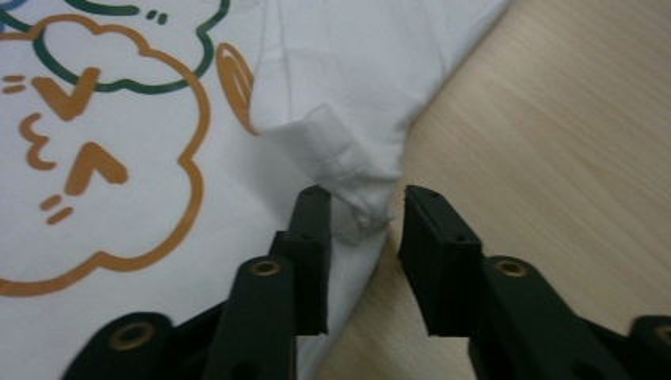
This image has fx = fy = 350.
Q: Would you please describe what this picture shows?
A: Two black gripper fingers are positioned around the edge of a white fabric item with cartoon line drawings, lying on a light wood-patterned surface.
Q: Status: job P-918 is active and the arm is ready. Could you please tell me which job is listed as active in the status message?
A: The active job is P-918.
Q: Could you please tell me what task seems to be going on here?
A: The gripper seems to be grasping or folding part of a white printed garment.
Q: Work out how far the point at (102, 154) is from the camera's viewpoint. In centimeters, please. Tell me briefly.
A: Roughly 11.3 cm.
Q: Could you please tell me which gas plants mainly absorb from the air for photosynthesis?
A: Plants mainly absorb carbon dioxide for photosynthesis.
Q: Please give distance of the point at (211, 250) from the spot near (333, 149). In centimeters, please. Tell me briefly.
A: About 5.1 cm apart.
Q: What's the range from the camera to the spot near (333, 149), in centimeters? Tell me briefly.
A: I'd estimate 9.0 cm.
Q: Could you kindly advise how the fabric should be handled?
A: Pinch it gently and avoid snagging.
